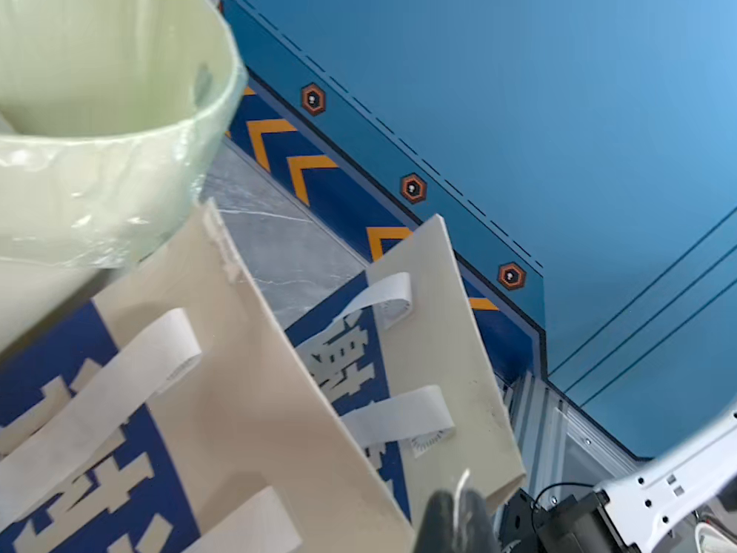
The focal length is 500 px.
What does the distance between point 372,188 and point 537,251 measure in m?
0.270

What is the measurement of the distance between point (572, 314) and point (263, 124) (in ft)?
1.840

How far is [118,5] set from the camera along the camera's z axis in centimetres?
37.2

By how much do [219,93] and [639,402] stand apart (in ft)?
2.385

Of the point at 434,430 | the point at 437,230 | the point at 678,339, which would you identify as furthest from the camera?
the point at 678,339

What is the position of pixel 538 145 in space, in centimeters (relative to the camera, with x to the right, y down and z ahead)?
(23.3, -16.8, 64.0)

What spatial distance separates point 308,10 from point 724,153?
1.932 feet

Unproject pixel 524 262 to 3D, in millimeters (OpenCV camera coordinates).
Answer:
(238, -20, 720)

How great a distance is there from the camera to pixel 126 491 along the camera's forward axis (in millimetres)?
261

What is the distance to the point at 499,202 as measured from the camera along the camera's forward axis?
0.698m

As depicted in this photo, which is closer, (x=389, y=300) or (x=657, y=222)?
(x=389, y=300)

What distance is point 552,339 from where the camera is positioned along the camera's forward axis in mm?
751

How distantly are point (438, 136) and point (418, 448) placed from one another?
48.6 centimetres

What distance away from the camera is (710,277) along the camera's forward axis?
606mm

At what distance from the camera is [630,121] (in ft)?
1.884

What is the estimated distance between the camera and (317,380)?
1.320 feet

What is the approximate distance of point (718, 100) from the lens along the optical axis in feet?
1.704

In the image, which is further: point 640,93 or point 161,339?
point 640,93

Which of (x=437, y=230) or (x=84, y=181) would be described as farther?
(x=437, y=230)

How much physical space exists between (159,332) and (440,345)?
0.163 m

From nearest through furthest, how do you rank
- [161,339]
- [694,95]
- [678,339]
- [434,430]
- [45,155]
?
[45,155] → [161,339] → [434,430] → [694,95] → [678,339]

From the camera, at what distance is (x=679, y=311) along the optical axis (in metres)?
0.644

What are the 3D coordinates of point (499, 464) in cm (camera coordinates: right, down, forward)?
(7.3, 9.6, 27.1)
